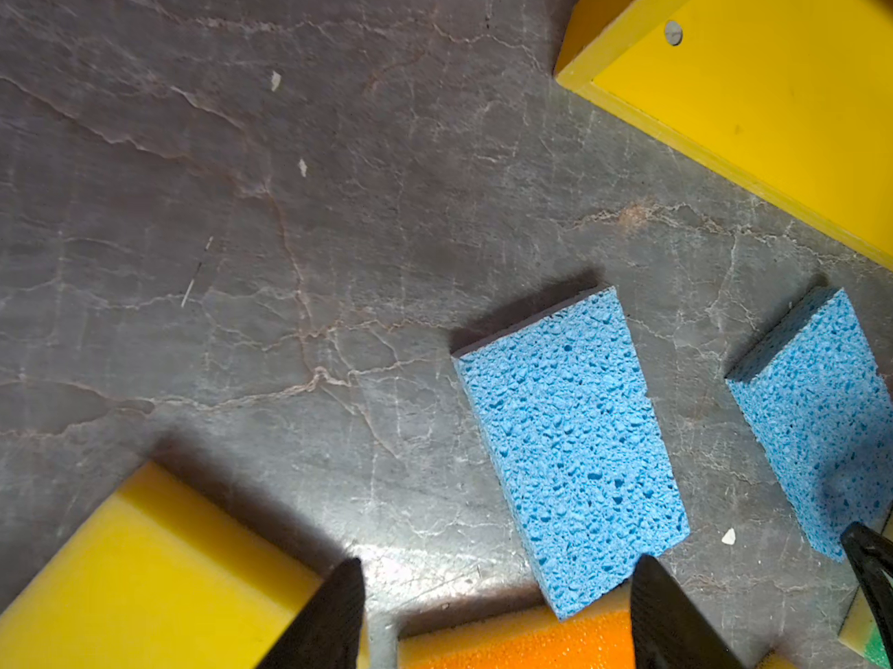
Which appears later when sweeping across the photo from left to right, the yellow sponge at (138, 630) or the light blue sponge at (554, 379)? the light blue sponge
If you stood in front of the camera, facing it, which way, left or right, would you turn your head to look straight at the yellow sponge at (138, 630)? right
